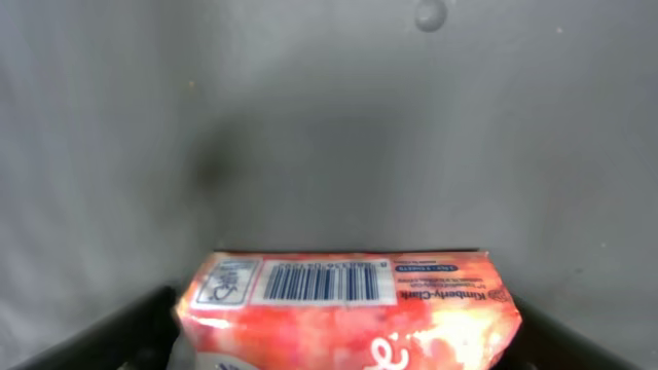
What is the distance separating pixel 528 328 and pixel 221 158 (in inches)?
3.19

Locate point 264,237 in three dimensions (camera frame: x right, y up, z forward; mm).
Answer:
(-18, -15, 95)

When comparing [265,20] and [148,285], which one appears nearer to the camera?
[265,20]

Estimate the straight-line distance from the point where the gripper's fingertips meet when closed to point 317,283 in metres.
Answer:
0.022

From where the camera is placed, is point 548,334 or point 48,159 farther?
point 48,159

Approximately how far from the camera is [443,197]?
0.089 metres

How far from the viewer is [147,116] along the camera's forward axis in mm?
85

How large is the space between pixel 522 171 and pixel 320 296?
61mm

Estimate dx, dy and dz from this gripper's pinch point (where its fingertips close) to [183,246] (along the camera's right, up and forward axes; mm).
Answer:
(-42, 16, 2)

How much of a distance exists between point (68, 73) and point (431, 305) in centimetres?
10.2

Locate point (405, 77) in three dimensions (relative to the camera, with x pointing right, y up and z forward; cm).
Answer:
(1.8, 2.6, 8.0)

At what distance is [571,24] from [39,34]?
0.126 m

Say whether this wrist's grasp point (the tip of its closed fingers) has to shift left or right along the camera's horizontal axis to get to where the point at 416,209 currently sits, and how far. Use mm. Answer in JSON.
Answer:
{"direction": "right", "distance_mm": 25}

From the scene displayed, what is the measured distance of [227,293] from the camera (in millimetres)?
75

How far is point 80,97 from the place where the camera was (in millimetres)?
84

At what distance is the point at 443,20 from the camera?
76 millimetres

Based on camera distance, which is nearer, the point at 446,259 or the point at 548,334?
the point at 548,334

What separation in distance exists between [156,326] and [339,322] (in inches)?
1.70

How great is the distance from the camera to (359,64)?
0.259 feet

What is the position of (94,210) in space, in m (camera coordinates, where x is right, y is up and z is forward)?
(-0.068, -0.007, 0.095)

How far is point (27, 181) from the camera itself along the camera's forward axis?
9.3 cm

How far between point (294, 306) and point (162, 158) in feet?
0.173

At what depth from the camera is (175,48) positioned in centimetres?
7.9

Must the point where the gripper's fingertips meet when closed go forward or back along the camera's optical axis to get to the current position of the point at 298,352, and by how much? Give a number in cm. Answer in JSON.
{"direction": "back", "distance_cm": 2.8}

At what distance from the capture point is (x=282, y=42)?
0.078m
